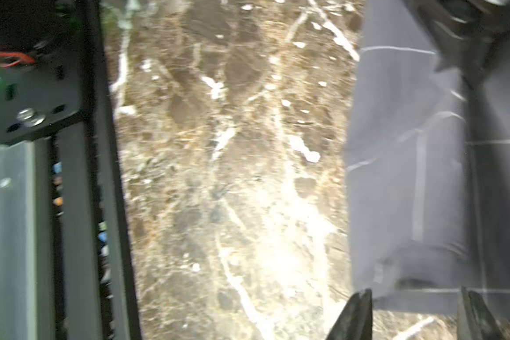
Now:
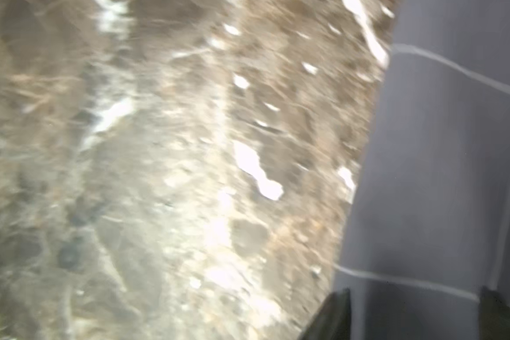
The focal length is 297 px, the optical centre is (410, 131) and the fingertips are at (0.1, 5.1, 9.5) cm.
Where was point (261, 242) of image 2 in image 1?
[312, 187]
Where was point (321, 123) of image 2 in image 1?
[334, 112]
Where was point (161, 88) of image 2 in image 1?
[246, 118]
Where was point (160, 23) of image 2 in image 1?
[240, 86]
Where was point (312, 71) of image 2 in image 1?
[324, 85]
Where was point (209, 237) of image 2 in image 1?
[283, 191]
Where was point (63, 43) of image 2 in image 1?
[197, 110]
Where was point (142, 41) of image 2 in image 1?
[233, 97]
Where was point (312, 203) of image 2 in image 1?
[338, 159]
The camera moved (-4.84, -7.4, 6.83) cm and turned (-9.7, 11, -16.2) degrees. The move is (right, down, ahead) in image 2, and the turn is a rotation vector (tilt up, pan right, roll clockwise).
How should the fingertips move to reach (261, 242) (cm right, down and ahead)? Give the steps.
Same point in image 1: (312, 187)
Lens distortion: small
With the camera's turn undone = (312, 187) rotated by (9.7, -11, 16.2) degrees = (240, 99)
Disparity in y = 99 - 242 = -143 px
Pixels from centre = 99 - 131 = -32 px
Depth = (focal length * move down - pixels from centre * move ahead) / disparity = (297 * (-7.4) - (-32) * 6.83) / (-143) = (-2197.8 - (-218.56)) / (-143) = -1979.24 / (-143) = 13.8 cm
Right of the camera ≈ -7.0 cm
Down from the camera ≈ 4.8 cm
From the fingertips = (right, down, depth) - fingertips = (-7.0, 4.8, 13.8) - (0.1, 5.1, 9.5) = (-7.1, -0.3, 4.3) cm
Between the fingers? no
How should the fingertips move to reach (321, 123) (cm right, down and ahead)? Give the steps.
Same point in image 1: (334, 112)
Lens distortion: small
With the camera's turn undone = (334, 112) rotated by (9.7, -11, 16.2) degrees = (283, 26)
Disparity in y = 26 - 123 = -97 px
Pixels from centre = 26 - 131 = -105 px
Depth = (focal length * move down - pixels from centre * move ahead) / disparity = (297 * (-7.4) - (-105) * 6.83) / (-97) = (-2197.8 - (-717.15)) / (-97) = -1480.65 / (-97) = 15.3 cm
Right of the camera = (x - centre x) * depth / focal length = (321 - 410) * 15.3 / 297 = -4.6 cm
Down from the camera = (y - centre y) * depth / focal length = (123 - 131) * 15.3 / 297 = -0.4 cm
From the fingertips = (right, down, depth) - fingertips = (-4.6, -0.4, 15.3) - (0.1, 5.1, 9.5) = (-4.7, -5.5, 5.8) cm
Between the fingers? no
